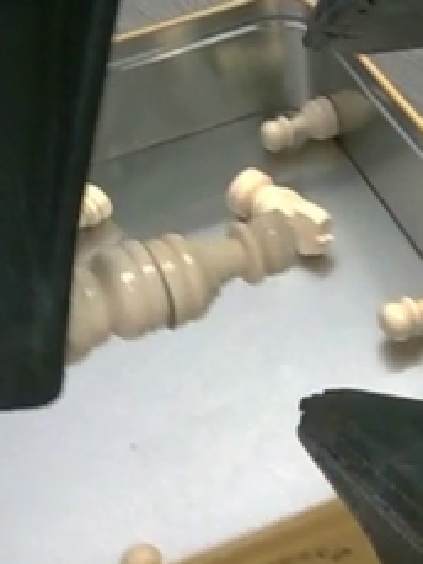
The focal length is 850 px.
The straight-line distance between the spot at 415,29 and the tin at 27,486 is 6.7 inches.
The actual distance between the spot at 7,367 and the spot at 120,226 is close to 6.9 inches.
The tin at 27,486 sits 9.6 inches from the camera.
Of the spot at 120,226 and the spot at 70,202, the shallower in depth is the spot at 70,202.
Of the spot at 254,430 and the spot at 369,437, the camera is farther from the spot at 254,430.
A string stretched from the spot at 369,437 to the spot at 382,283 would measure 6.1 inches.
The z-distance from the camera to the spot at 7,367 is 5.1 inches.
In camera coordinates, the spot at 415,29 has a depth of 5.1 inches.
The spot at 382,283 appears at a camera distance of 10.7 inches.
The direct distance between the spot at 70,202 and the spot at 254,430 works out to 5.5 inches.
